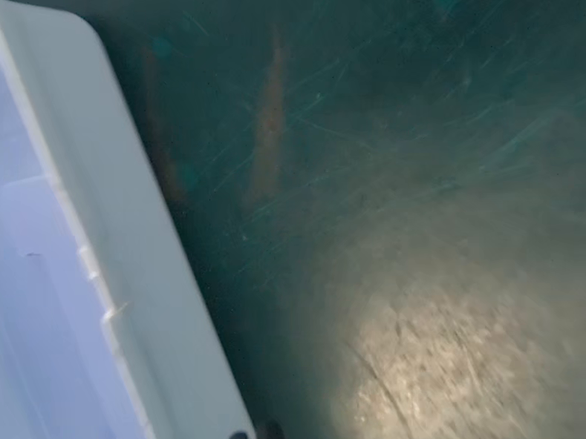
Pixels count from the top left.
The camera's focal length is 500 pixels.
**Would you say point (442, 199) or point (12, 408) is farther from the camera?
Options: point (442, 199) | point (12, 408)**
point (12, 408)

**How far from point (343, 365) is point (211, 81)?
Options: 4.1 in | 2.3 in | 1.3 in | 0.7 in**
4.1 in

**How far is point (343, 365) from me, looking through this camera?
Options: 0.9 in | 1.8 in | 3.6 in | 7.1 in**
7.1 in

